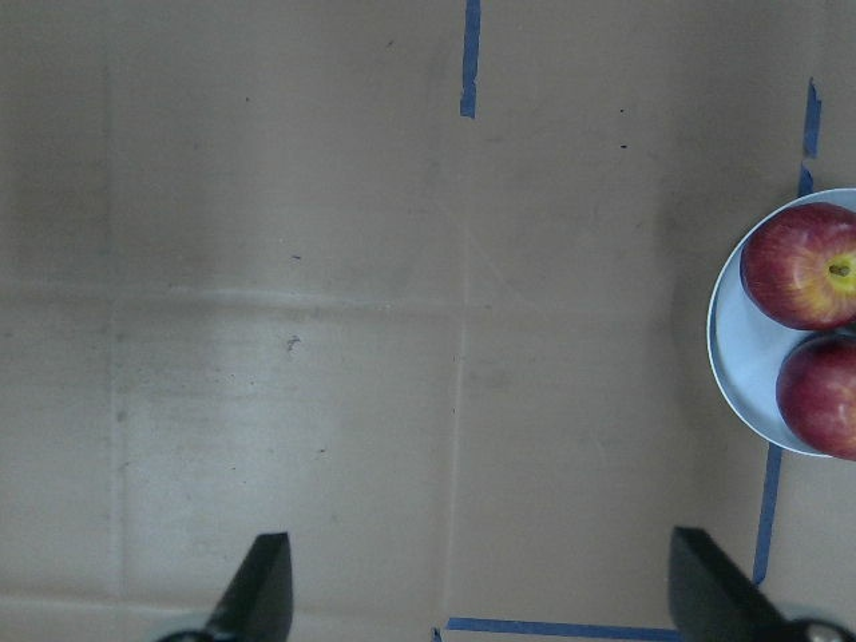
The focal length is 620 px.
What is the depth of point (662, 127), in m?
0.425
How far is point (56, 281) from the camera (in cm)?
44.5
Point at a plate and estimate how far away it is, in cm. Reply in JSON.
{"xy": [751, 347], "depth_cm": 43.0}
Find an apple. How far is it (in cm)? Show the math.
Position in the image: (797, 260)
Opposite edges: (798, 206), (798, 328)
Apparent span = 328 - 206 = 122 px
Physical span: about 7.4 cm
Distance = focal length * physical span / apparent span = 620 * 7.4 / 122 = 37.6 cm
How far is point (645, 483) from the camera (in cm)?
45.4
